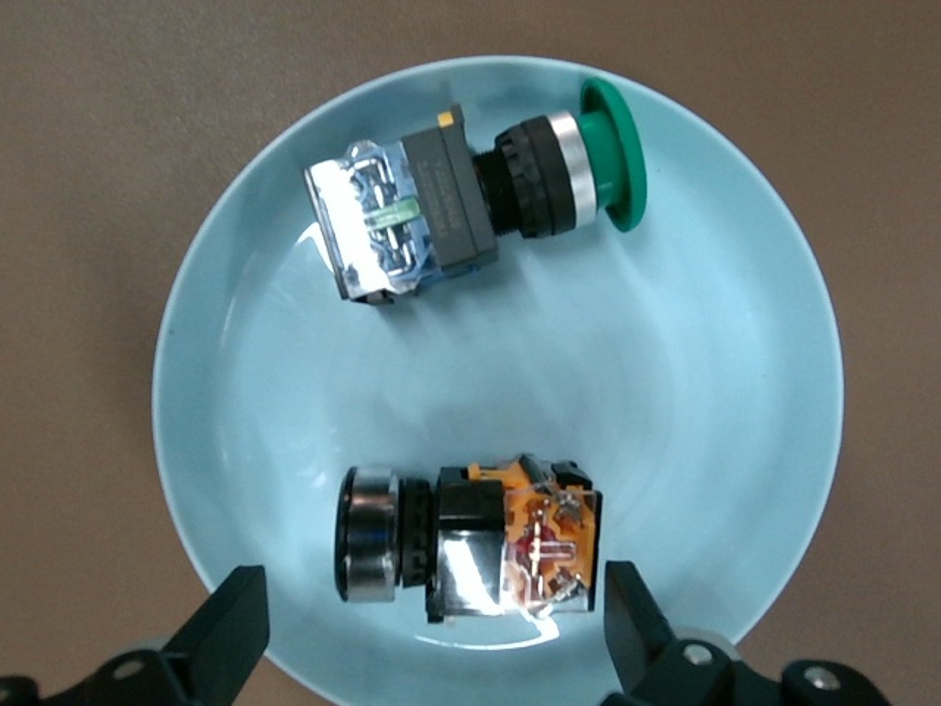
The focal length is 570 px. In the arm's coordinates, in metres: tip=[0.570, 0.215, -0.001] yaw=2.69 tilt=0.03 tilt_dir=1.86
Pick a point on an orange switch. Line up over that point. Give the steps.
Orange switch: pixel (469, 540)
Going straight down, the gripper lands at: (439, 574)
Offset right in the image ≈ 0.009 m
Offset up in the image ≈ 0.019 m
Image right, in the arm's axes = (cos(yaw), sin(yaw)) = (cos(2.69), sin(2.69)) = (-0.900, 0.436)
Image up, in the arm's axes = (-sin(yaw), cos(yaw)) = (-0.436, -0.900)
Move = offset right × image right + offset up × image up = 0.009 × (-0.900, 0.436) + 0.019 × (-0.436, -0.900) = (-0.016, -0.013) m
Goal = tip + move = (0.570, 0.215) + (-0.016, -0.013) = (0.554, 0.202) m
Distance to move = √((-0.016)² + (-0.013)²) = 0.021 m
Already lined up (within 0.02 m)? 0.021 ≥ 0.02, so no
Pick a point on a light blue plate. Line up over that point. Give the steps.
Light blue plate: pixel (691, 383)
Going straight down, the gripper lands at: (439, 574)
Offset right in the image ≈ 0.075 m
Offset up in the image ≈ 0.053 m
Image right, in the arm's axes = (cos(yaw), sin(yaw)) = (cos(2.69), sin(2.69)) = (-0.900, 0.436)
Image up, in the arm's axes = (-sin(yaw), cos(yaw)) = (-0.436, -0.900)
Move = offset right × image right + offset up × image up = 0.075 × (-0.900, 0.436) + 0.053 × (-0.436, -0.900) = (-0.091, -0.015) m
Goal = tip + move = (0.570, 0.215) + (-0.091, -0.015) = (0.479, 0.200) m
Distance to move = √((-0.091)² + (-0.015)²) = 0.092 m
Already lined up (within 0.02 m)? 0.092 ≥ 0.02, so no
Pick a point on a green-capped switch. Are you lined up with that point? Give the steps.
Green-capped switch: pixel (463, 199)
Going straight down, the gripper lands at: (439, 574)
Offset right in the image ≈ 0.009 m
Offset up in the image ≈ 0.102 m
Image right, in the arm's axes = (cos(yaw), sin(yaw)) = (cos(2.69), sin(2.69)) = (-0.900, 0.436)
Image up, in the arm's axes = (-sin(yaw), cos(yaw)) = (-0.436, -0.900)
Move = offset right × image right + offset up × image up = 0.009 × (-0.900, 0.436) + 0.102 × (-0.436, -0.900) = (-0.053, -0.088) m
Goal = tip + move = (0.570, 0.215) + (-0.053, -0.088) = (0.517, 0.127) m
Distance to move = √((-0.053)² + (-0.088)²) = 0.103 m
Lined up (within 0.02 m)? 0.103 ≥ 0.02, so no
